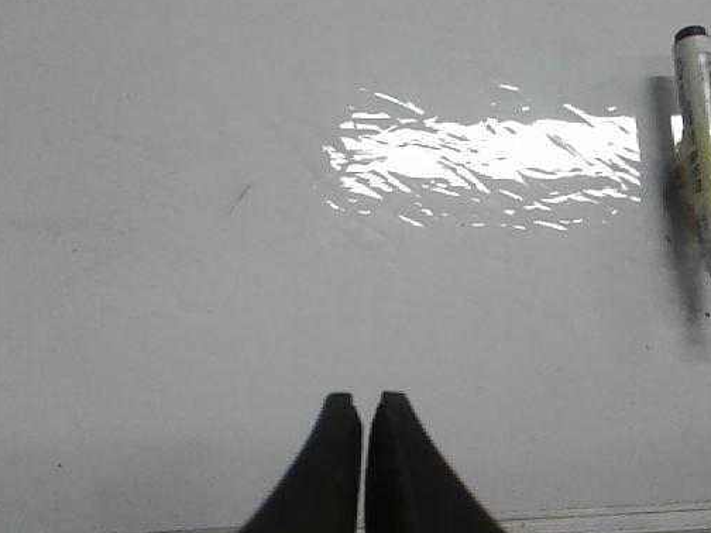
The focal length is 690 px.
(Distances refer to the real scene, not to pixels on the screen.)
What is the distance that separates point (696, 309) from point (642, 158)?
0.229ft

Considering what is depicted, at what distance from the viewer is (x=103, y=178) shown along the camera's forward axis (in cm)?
28.6

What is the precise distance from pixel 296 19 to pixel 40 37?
4.44 inches

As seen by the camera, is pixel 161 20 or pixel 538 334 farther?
pixel 161 20

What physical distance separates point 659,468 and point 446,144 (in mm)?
153

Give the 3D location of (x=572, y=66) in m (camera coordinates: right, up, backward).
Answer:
(0.100, 0.092, -0.319)

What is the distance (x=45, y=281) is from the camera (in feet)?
0.887

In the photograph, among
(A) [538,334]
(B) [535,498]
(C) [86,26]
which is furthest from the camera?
(C) [86,26]

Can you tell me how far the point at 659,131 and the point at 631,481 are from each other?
153 mm

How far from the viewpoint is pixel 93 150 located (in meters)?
0.291

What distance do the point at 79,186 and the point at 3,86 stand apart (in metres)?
0.060

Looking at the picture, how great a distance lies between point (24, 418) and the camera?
253 millimetres

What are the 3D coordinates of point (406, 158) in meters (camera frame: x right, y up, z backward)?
(0.022, 0.047, -0.298)

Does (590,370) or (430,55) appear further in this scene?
(430,55)

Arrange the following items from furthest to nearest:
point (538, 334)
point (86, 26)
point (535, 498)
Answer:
1. point (86, 26)
2. point (538, 334)
3. point (535, 498)

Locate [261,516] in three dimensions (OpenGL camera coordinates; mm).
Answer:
(-10, -28, -78)

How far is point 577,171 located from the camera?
0.986ft

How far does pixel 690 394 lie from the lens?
26.7 centimetres

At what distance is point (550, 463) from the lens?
25.6cm

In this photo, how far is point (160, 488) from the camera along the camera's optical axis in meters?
0.248

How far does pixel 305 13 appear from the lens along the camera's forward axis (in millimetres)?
320

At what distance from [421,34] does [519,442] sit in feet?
0.610
